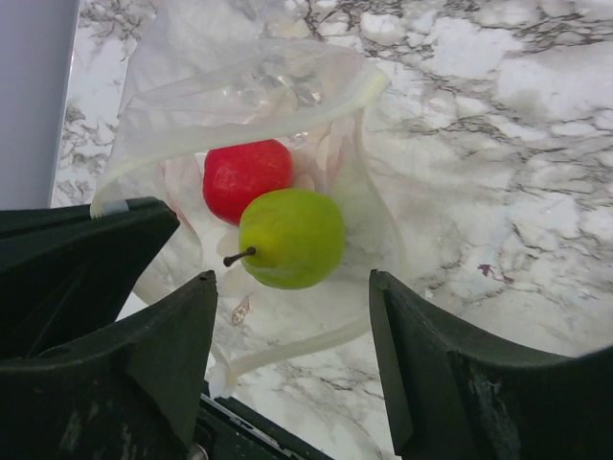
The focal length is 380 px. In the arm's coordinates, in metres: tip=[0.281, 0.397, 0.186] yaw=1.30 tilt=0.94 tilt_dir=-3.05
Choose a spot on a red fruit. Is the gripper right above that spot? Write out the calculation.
Red fruit: at (244, 175)
Where the gripper would land: (396, 254)
Error right in the image ≈ -0.092 m
Error up in the image ≈ 0.061 m
Image right, in the arm's axes = (cos(yaw), sin(yaw)) = (cos(1.30), sin(1.30)) = (0.267, 0.964)
Image up, in the arm's axes = (-sin(yaw), cos(yaw)) = (-0.964, 0.267)
Move = error right × image right + error up × image up = -0.092 × (0.267, 0.964) + 0.061 × (-0.964, 0.267) = (-0.083, -0.072) m
Goal = tip + move = (0.281, 0.397) + (-0.083, -0.072) = (0.198, 0.325) m
Length of the move = √((-0.083)² + (-0.072)²) = 0.110 m
Lined up (within 0.02 m)? 0.110 ≥ 0.02, so no
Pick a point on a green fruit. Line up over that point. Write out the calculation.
Green fruit: at (292, 238)
Where the gripper would land: (396, 254)
Error right in the image ≈ -0.037 m
Error up in the image ≈ 0.016 m
Image right, in the arm's axes = (cos(yaw), sin(yaw)) = (cos(1.30), sin(1.30)) = (0.267, 0.964)
Image up, in the arm's axes = (-sin(yaw), cos(yaw)) = (-0.964, 0.267)
Move = error right × image right + error up × image up = -0.037 × (0.267, 0.964) + 0.016 × (-0.964, 0.267) = (-0.025, -0.031) m
Goal = tip + move = (0.281, 0.397) + (-0.025, -0.031) = (0.256, 0.366) m
Length of the move = √((-0.025)² + (-0.031)²) = 0.040 m
Lined up before the move (within 0.02 m)? 0.040 ≥ 0.02, so no
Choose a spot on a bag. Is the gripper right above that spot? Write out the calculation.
Bag: at (248, 85)
Where the gripper would land: (396, 254)
Error right in the image ≈ -0.134 m
Error up in the image ≈ 0.156 m
Image right, in the arm's axes = (cos(yaw), sin(yaw)) = (cos(1.30), sin(1.30)) = (0.267, 0.964)
Image up, in the arm's axes = (-sin(yaw), cos(yaw)) = (-0.964, 0.267)
Move = error right × image right + error up × image up = -0.134 × (0.267, 0.964) + 0.156 × (-0.964, 0.267) = (-0.186, -0.088) m
Goal = tip + move = (0.281, 0.397) + (-0.186, -0.088) = (0.095, 0.309) m
Length of the move = √((-0.186)² + (-0.088)²) = 0.206 m
Lined up (within 0.02 m)? 0.206 ≥ 0.02, so no
